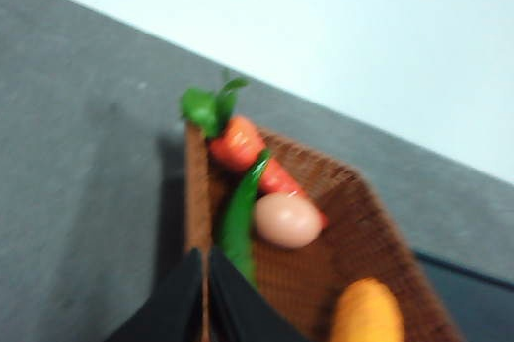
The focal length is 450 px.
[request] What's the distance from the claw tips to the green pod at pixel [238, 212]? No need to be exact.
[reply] roughly 232 mm
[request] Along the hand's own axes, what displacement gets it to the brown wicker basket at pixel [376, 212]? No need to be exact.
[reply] right: 156 mm, down: 126 mm and forward: 263 mm
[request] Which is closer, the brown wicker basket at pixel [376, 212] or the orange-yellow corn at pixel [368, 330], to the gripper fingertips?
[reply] the orange-yellow corn
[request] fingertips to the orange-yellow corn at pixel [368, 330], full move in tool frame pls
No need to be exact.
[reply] right: 101 mm, down: 132 mm and forward: 120 mm
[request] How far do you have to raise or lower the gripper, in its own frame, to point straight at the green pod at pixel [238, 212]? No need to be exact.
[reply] down: 97 mm
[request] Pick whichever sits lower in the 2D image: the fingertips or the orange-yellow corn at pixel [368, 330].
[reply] the orange-yellow corn at pixel [368, 330]
